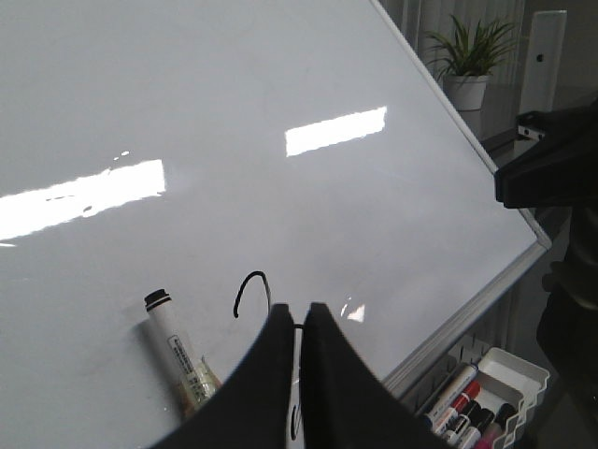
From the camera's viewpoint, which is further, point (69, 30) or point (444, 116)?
point (444, 116)

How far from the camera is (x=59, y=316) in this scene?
0.855 feet

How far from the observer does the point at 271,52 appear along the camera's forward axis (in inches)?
18.88

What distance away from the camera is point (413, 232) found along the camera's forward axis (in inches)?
19.33

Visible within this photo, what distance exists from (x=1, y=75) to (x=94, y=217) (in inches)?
4.39

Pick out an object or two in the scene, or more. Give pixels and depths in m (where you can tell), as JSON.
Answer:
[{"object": "potted plant", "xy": [467, 55]}, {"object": "white tray", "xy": [519, 369], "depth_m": 0.675}, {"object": "marker pen", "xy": [173, 352], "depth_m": 0.267}]

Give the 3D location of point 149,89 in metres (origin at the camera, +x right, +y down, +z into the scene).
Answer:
(-0.119, -0.093, 0.368)

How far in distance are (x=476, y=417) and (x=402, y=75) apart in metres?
0.437

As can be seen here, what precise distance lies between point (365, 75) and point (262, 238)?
302mm

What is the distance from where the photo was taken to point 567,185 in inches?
10.96

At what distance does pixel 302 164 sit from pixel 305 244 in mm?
86

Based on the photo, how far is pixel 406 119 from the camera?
0.589m

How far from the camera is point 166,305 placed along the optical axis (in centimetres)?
27.4

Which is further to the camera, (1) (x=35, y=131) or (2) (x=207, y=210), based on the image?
(2) (x=207, y=210)

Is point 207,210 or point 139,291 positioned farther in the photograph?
point 207,210

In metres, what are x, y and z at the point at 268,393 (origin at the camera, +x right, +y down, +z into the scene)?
(-0.005, 0.030, 0.074)

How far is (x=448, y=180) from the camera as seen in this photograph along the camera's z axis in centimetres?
58.4

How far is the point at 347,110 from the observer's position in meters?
0.520
